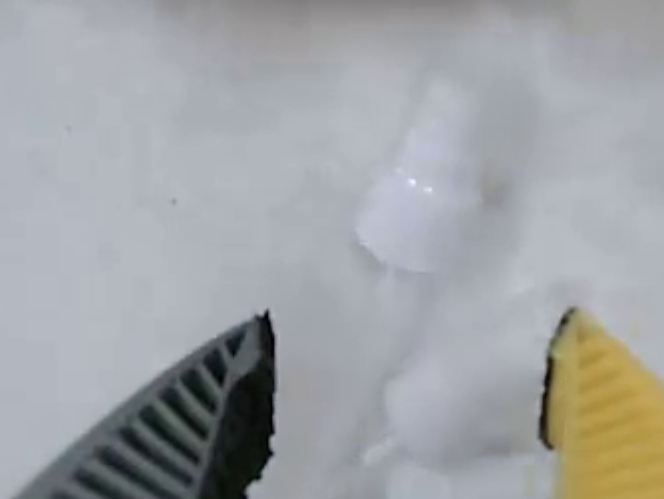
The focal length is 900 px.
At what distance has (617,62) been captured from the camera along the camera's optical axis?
0.176 metres

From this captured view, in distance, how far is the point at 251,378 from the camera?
120mm

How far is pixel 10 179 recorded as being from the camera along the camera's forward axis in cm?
24.6

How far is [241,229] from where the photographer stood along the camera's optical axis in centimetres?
22.3

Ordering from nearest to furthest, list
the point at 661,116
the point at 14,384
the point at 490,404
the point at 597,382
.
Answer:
the point at 597,382, the point at 661,116, the point at 490,404, the point at 14,384

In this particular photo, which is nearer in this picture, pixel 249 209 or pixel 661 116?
pixel 661 116

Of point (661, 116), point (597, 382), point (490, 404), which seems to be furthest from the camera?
point (490, 404)

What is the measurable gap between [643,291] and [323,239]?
73mm

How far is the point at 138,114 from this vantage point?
0.223 metres

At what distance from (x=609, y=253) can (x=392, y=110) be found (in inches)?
2.20

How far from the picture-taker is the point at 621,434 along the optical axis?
4.23 inches

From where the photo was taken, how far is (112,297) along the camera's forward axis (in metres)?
0.246

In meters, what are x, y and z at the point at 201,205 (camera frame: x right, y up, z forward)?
(-0.033, 0.011, 0.225)

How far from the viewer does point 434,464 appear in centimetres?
22.3

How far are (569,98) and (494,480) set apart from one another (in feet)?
0.308

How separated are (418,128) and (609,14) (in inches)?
1.82

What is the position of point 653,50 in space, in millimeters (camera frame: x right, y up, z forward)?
(63, 39, 173)

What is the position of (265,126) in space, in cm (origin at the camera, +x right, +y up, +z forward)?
(-1.6, 2.9, 21.1)

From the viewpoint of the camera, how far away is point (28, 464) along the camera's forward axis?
0.280m

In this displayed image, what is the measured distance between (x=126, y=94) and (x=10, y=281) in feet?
0.235

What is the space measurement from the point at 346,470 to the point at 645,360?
0.082 m

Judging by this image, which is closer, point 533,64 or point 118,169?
point 533,64

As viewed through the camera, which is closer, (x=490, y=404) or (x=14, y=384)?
(x=490, y=404)
